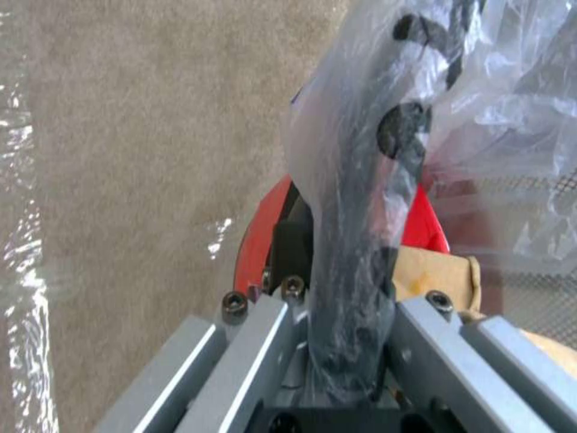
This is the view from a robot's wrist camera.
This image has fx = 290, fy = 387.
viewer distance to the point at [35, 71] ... 436 millimetres
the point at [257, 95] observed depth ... 532 millimetres
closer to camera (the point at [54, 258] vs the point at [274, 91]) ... The point at [54, 258]
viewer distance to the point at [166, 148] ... 469 millimetres
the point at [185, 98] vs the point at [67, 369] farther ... The point at [185, 98]
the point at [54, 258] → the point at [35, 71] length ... 216 millimetres
